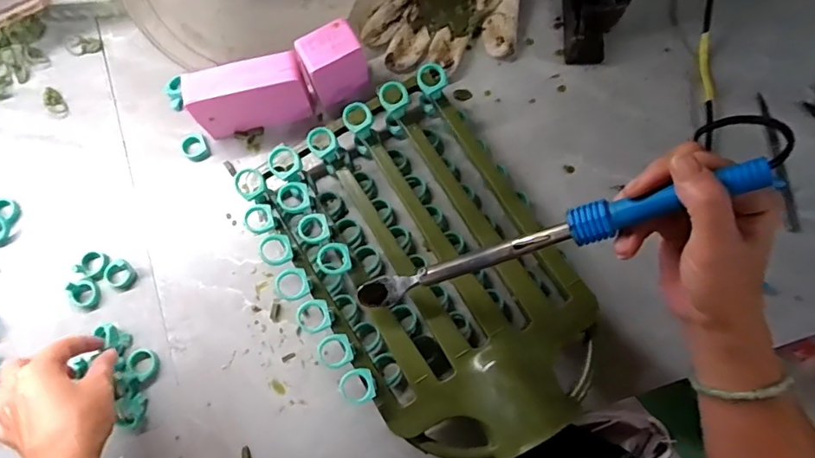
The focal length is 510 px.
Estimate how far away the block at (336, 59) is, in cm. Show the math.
Endpoints: (318, 28), (351, 100)
Real size ≈ 7.7 cm
Size in pixels = √((351 − 318)² + (100 − 28)²) = 79 px
Distance from the camera = focal length × real size / size in pixels = 510 × 7.7 / 79 = 49.7 cm
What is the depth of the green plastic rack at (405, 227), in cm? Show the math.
Endpoints: (317, 127), (533, 447)
Real size ≈ 33.7 cm
Size in pixels = √((533 − 317)² + (447 − 127)²) = 386 px
Distance from the camera = focal length × real size / size in pixels = 510 × 33.7 / 386 = 44.5 cm
